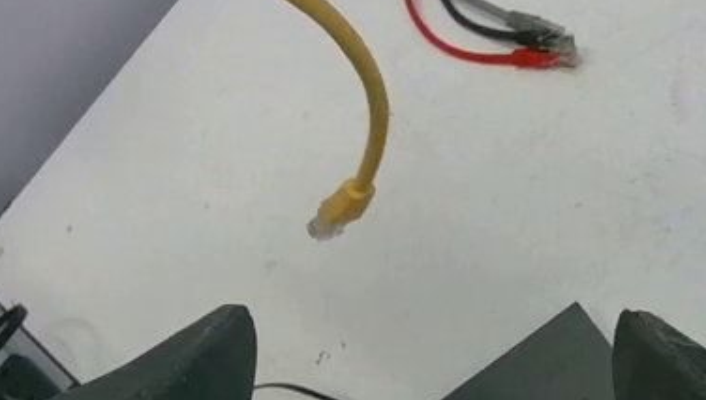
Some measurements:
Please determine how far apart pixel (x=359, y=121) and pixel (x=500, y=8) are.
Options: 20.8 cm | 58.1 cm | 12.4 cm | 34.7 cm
12.4 cm

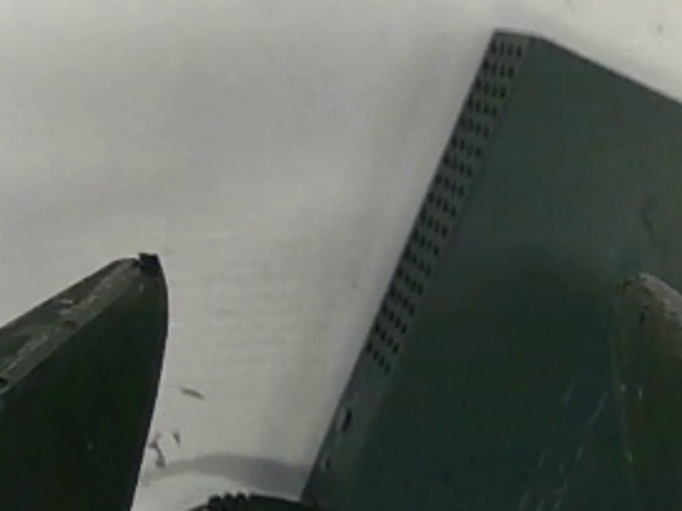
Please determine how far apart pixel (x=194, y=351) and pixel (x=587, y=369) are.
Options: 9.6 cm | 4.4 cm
9.6 cm

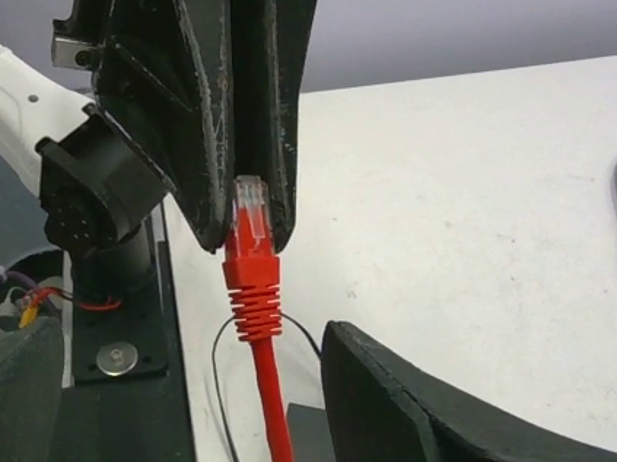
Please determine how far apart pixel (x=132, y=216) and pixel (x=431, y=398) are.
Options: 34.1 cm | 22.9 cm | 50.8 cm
34.1 cm

